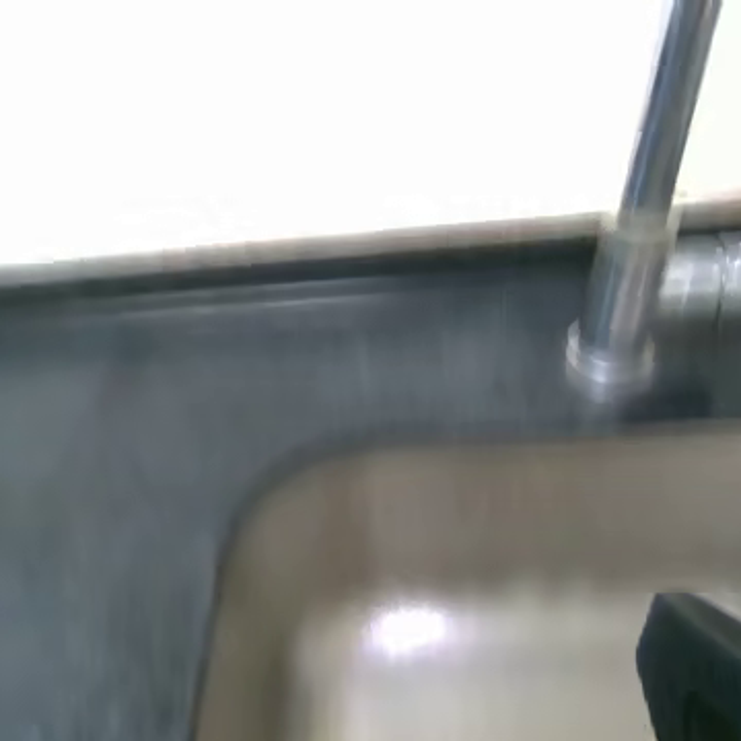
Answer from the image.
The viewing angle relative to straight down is 47°.
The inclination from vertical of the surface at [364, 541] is 55°.
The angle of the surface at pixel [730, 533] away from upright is 34°.
